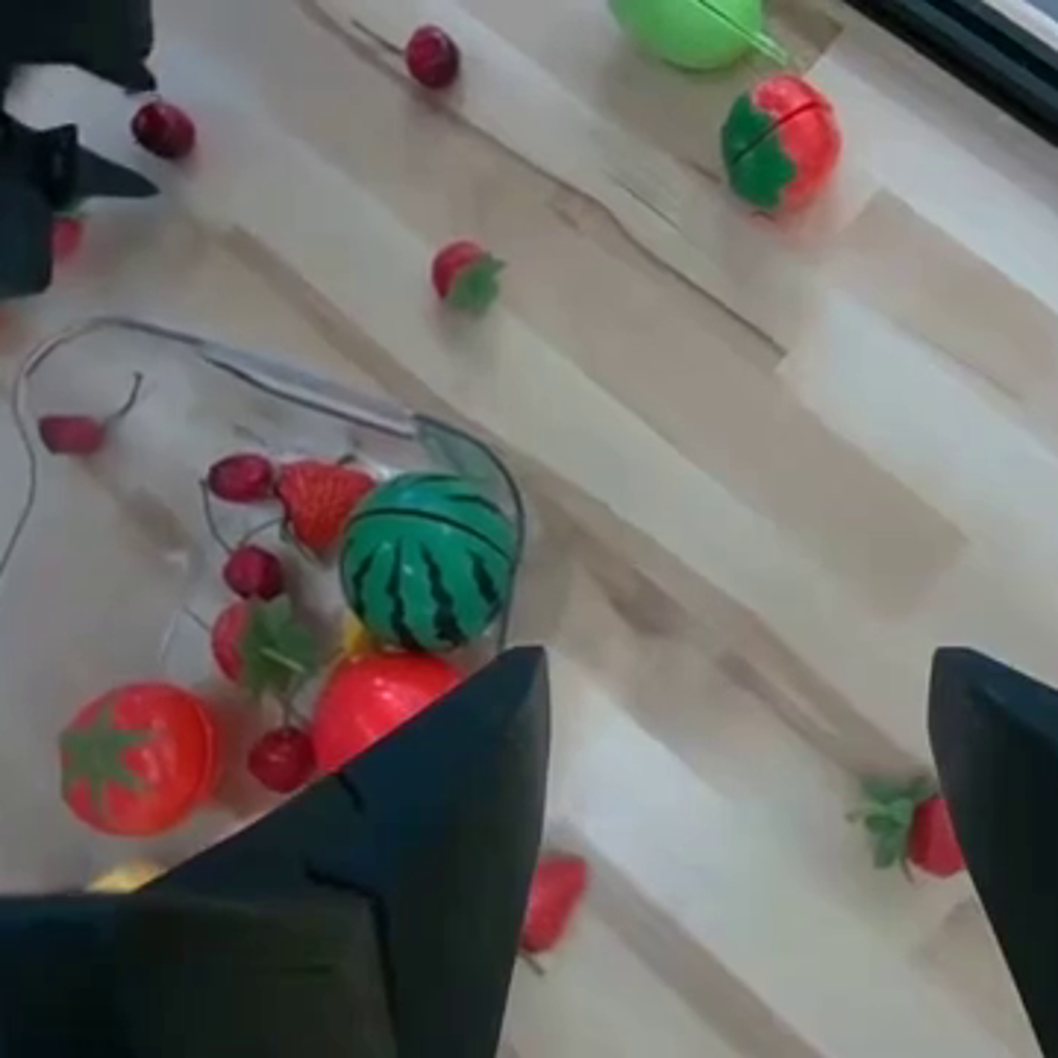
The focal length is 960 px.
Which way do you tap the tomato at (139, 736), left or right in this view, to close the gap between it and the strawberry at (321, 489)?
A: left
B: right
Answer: B
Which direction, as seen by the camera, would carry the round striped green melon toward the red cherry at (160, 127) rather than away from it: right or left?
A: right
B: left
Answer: B
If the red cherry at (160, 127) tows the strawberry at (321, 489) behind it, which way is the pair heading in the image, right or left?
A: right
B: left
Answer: B
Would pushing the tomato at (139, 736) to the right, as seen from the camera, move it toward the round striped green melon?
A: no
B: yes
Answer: B
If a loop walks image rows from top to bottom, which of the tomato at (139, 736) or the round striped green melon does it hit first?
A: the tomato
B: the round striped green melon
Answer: B
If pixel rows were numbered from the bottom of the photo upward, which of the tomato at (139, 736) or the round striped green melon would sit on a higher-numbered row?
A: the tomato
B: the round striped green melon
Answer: B
